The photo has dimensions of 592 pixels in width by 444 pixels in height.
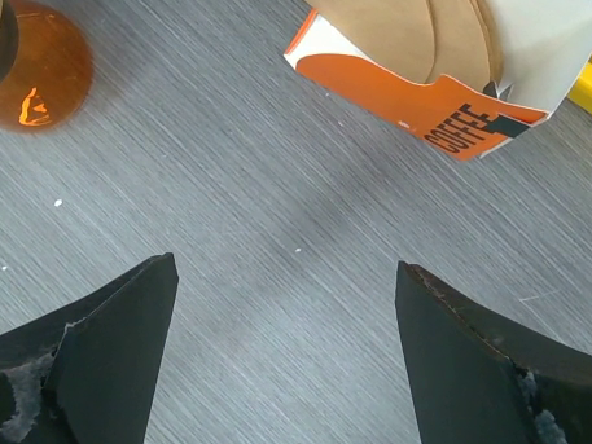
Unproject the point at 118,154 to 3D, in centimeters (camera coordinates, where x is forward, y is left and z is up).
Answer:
(35.4, 12.5, 4.7)

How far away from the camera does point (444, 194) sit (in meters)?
0.345

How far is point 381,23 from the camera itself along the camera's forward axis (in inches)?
10.96

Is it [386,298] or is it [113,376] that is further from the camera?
[386,298]

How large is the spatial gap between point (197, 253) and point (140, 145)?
0.279ft

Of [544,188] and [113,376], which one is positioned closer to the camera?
[113,376]

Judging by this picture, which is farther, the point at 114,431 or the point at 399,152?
the point at 399,152

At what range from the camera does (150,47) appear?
0.349 meters

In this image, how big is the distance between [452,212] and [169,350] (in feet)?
0.719

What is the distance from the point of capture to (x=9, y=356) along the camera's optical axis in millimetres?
77

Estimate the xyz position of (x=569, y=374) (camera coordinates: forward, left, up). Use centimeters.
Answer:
(6.9, -3.7, -2.1)

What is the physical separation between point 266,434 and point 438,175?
21.7 cm

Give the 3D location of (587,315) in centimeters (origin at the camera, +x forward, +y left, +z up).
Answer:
(34.5, -19.8, -6.3)

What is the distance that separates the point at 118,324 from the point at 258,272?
0.821ft

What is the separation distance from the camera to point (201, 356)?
1.175 feet

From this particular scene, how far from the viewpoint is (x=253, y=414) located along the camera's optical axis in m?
0.359

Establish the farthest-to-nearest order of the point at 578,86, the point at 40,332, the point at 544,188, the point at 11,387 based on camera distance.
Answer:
the point at 544,188
the point at 578,86
the point at 40,332
the point at 11,387

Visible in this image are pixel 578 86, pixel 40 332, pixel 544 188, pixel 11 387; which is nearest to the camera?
pixel 11 387

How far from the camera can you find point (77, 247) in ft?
1.176

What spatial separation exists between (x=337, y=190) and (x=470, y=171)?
0.299ft

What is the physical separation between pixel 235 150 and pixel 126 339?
25.2 centimetres

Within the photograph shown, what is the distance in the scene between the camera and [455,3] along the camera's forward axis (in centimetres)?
25.4

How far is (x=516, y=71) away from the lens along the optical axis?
0.914 ft
